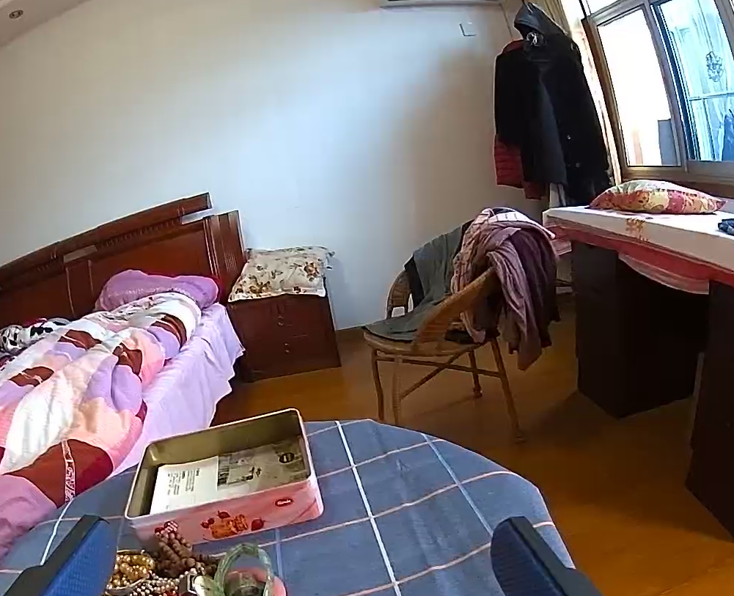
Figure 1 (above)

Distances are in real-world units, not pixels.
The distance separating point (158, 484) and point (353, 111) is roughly 2.43 metres.
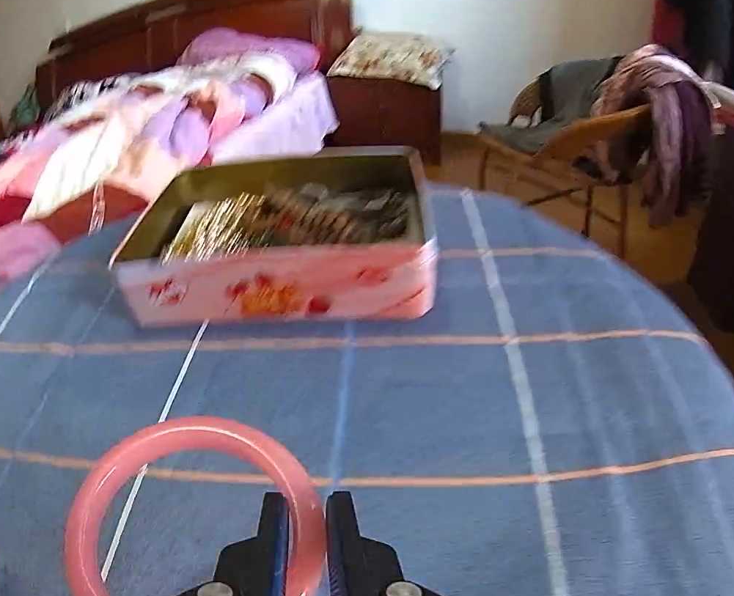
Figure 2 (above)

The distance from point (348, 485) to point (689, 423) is 0.18 metres.
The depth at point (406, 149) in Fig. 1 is 2.56 metres.
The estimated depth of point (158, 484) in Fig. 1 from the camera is 0.46 metres.
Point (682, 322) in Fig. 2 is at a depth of 0.25 metres.
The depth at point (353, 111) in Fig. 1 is 2.50 metres.
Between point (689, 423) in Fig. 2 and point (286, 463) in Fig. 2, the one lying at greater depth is point (689, 423) in Fig. 2.
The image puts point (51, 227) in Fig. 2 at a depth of 0.56 metres.
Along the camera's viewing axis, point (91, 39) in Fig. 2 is 2.03 metres out.
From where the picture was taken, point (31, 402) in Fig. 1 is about 0.87 metres away.
